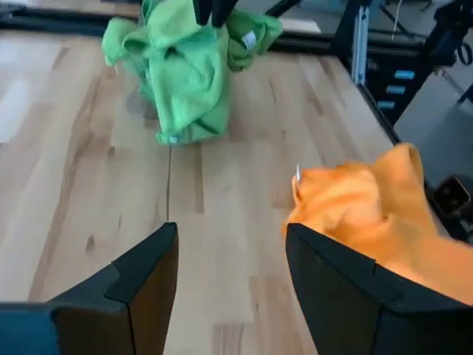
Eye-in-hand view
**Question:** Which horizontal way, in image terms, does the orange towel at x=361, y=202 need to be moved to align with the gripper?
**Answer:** Left

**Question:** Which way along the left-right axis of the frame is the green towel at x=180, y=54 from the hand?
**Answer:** Left

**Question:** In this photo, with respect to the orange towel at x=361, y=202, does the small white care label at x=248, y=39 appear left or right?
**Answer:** Left

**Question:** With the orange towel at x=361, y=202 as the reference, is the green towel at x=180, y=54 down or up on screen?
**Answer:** Up

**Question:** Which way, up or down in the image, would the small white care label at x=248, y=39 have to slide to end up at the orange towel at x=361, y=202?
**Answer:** Down

